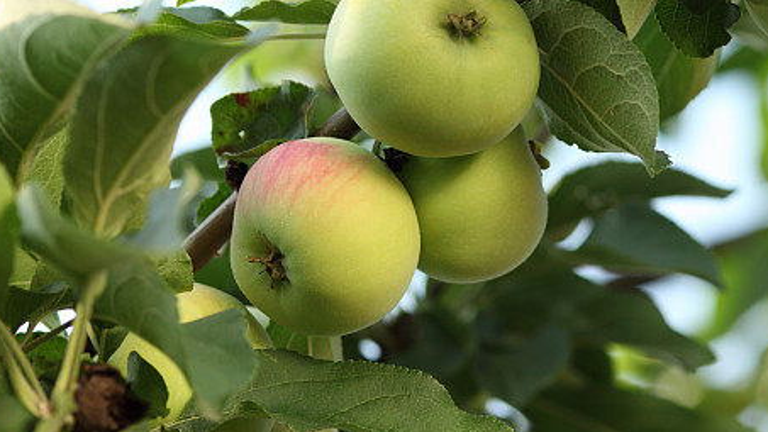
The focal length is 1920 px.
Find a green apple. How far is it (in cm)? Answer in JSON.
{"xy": [431, 56], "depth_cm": 48.5}
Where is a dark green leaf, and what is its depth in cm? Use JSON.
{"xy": [382, 415], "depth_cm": 48.6}
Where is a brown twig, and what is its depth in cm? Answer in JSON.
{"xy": [348, 126], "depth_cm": 54.7}
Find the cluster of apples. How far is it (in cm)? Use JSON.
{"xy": [431, 161], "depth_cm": 52.0}
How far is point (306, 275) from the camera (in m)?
0.498
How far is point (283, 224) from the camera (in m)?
0.496
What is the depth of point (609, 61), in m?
0.502
